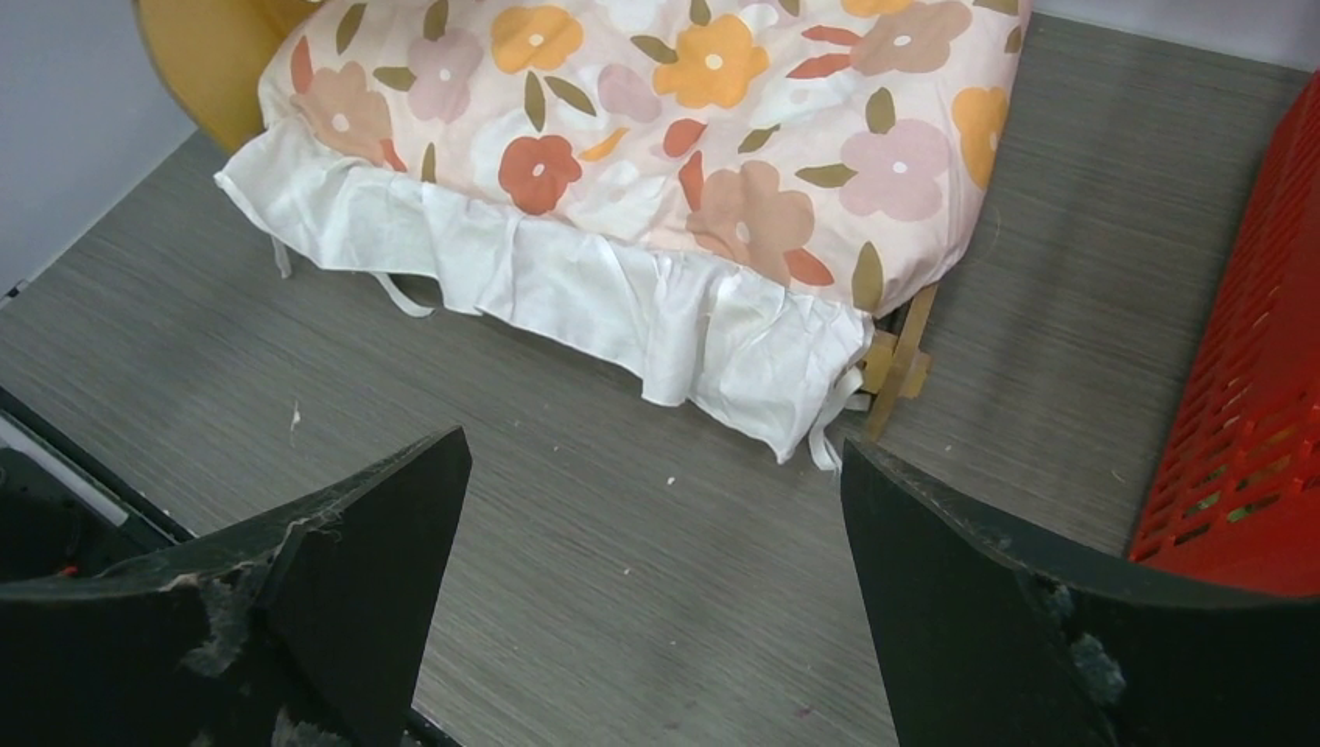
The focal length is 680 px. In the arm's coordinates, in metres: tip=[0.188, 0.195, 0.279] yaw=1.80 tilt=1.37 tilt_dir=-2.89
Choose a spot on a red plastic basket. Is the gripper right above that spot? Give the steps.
Red plastic basket: pixel (1230, 514)
Spot straight below the gripper: (728, 623)
Gap right in the image ≈ 0.209 m
Gap up in the image ≈ 0.021 m
Image right, in the arm's axes = (cos(yaw), sin(yaw)) = (cos(1.80), sin(1.80)) = (-0.227, 0.974)
Image up, in the arm's axes = (-sin(yaw), cos(yaw)) = (-0.974, -0.227)
Move = gap right * image right + gap up * image up = 0.209 * (-0.227, 0.974) + 0.021 * (-0.974, -0.227) = (-0.068, 0.199) m
New position = tip + move = (0.188, 0.195) + (-0.068, 0.199) = (0.120, 0.394) m
Distance to move = sqrt((-0.068)^2 + 0.199^2) = 0.210 m
Lined up (within 0.02 m)? 0.210 >= 0.02, so no
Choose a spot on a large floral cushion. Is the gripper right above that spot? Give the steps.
Large floral cushion: pixel (763, 133)
Spot straight below the gripper: (728, 623)
Gap right in the image ≈ 0.039 m
Gap up in the image ≈ 0.238 m
Image right, in the arm's axes = (cos(yaw), sin(yaw)) = (cos(1.80), sin(1.80)) = (-0.227, 0.974)
Image up, in the arm's axes = (-sin(yaw), cos(yaw)) = (-0.974, -0.227)
Move = gap right * image right + gap up * image up = 0.039 * (-0.227, 0.974) + 0.238 * (-0.974, -0.227) = (-0.241, -0.016) m
New position = tip + move = (0.188, 0.195) + (-0.241, -0.016) = (-0.053, 0.179) m
Distance to move = sqrt((-0.241)^2 + (-0.016)^2) = 0.242 m
Lined up (within 0.02 m)? 0.242 >= 0.02, so no
